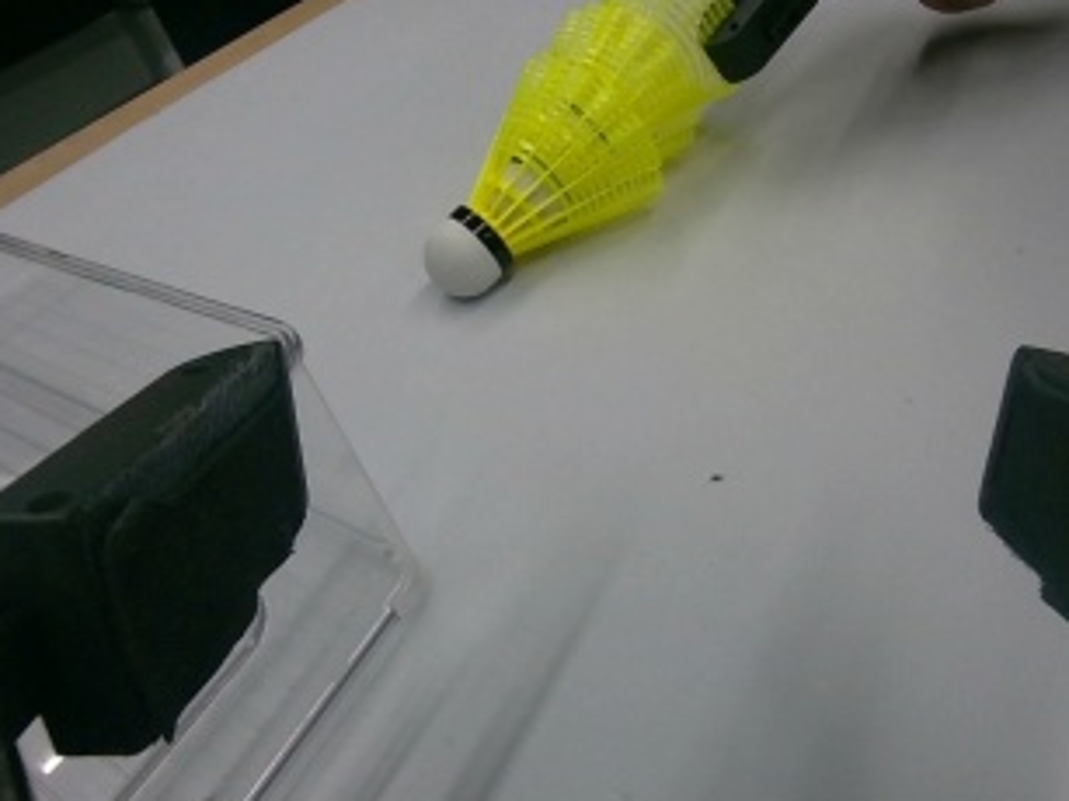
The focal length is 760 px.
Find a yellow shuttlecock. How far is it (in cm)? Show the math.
Pixel: (614, 92)
Edge pixels: (515, 93), (656, 190)
Span in the image = √((656 - 515)² + (190 - 93)²) = 171 px
True span ≈ 5.8 cm
Distance from the camera = focal length × true span / span in the image = 760 × 5.8 / 171 = 25.8 cm
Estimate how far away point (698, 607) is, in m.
0.171
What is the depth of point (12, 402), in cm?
26.0
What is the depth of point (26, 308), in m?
0.202
